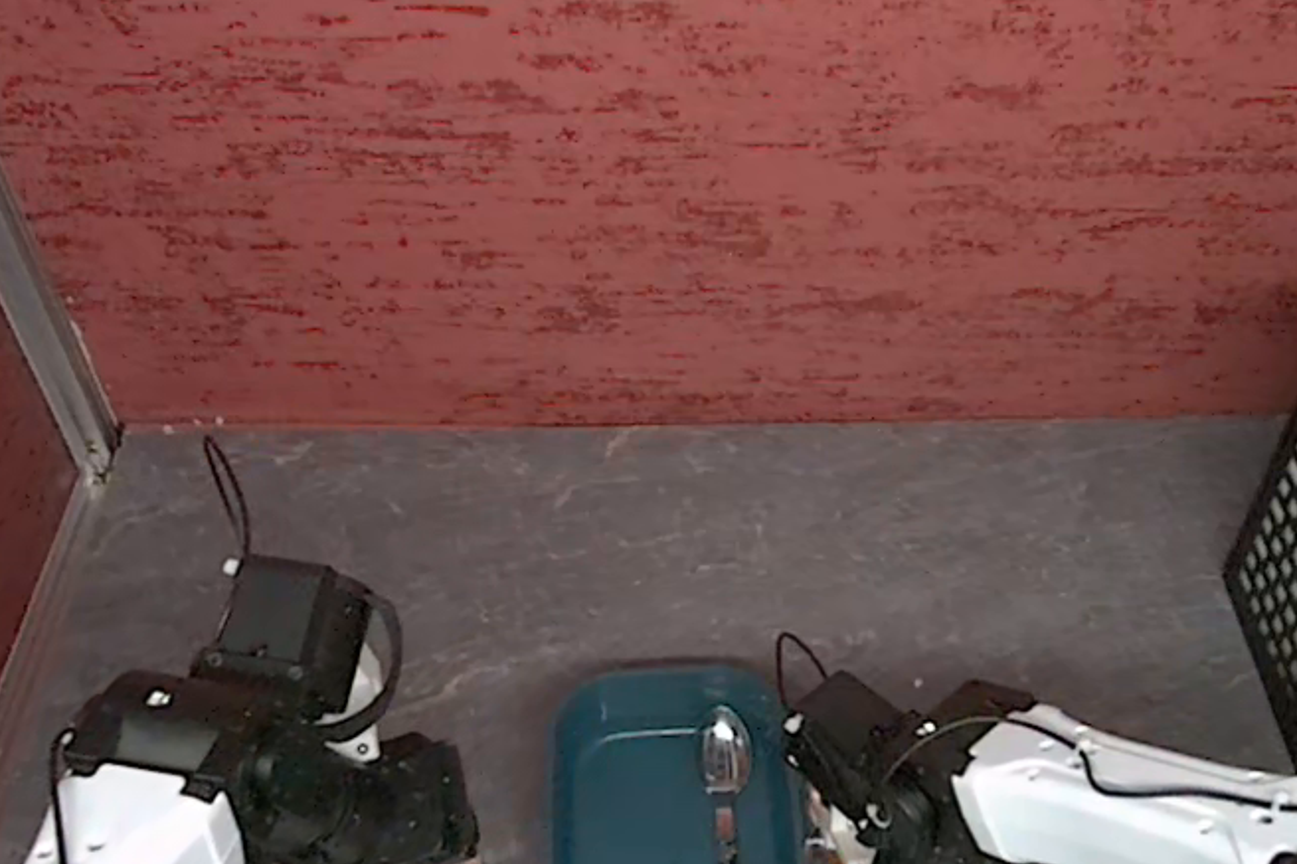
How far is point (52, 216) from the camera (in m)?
1.098
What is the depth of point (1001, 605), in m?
1.126
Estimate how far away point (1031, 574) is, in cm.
113.9
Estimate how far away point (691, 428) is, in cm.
125.3
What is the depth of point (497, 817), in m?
0.993
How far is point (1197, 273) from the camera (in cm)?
114.2
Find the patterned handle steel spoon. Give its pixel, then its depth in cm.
(724, 750), 100.5 cm
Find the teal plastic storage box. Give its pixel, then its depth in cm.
(631, 863), 96.4 cm
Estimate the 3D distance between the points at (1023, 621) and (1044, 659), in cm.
3.4
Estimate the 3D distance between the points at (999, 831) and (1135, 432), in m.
0.665
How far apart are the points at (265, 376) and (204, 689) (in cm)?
70.2
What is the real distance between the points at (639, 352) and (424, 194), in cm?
21.9
